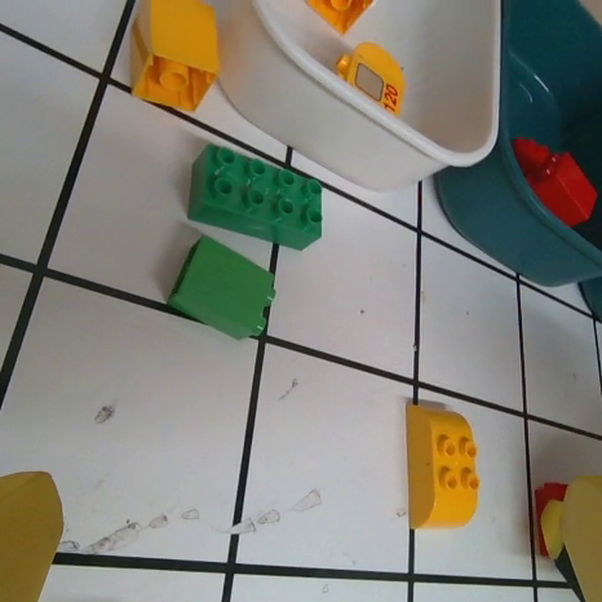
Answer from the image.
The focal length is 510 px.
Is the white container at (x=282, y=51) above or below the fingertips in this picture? above
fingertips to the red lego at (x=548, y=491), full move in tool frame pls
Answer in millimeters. 152 right, then 172 down, then 169 forward
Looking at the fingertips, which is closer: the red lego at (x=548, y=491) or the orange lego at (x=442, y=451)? orange lego
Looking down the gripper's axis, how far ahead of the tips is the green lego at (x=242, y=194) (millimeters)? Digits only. 166
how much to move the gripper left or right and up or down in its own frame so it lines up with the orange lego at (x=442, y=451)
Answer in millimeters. 69 right, then 107 down
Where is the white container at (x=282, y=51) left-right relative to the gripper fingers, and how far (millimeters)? 12 left
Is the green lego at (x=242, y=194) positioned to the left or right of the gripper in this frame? left
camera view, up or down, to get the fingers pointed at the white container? up
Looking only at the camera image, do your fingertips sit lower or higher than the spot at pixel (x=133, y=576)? higher
